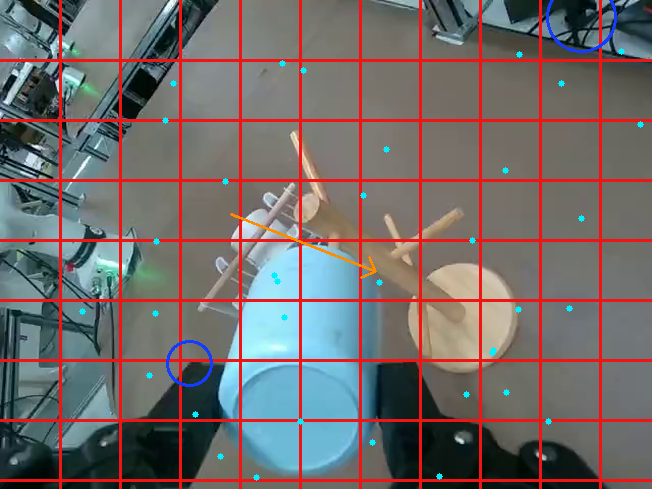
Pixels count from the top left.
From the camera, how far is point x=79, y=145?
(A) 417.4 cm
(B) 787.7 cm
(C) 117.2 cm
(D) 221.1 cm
D
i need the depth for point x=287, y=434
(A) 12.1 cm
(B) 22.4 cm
A
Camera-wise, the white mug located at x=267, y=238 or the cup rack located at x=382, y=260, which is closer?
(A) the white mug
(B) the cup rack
B
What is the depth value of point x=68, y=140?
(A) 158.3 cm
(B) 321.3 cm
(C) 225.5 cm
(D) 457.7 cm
C
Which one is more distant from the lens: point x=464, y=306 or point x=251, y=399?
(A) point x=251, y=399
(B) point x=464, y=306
B
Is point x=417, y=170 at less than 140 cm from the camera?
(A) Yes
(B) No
A
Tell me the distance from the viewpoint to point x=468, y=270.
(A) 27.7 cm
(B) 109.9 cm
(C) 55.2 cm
C
